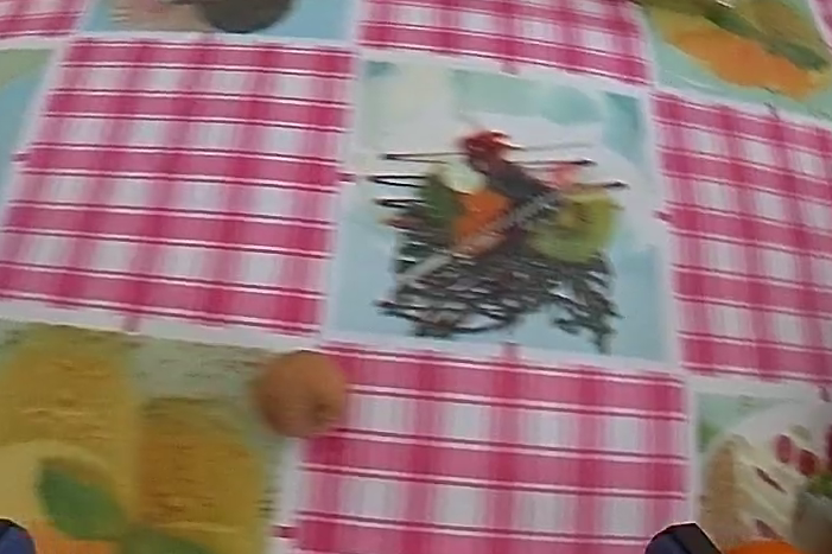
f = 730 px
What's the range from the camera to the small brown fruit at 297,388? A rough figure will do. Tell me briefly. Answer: Somewhere near 20 cm.
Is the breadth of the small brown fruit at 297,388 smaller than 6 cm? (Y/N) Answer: Y
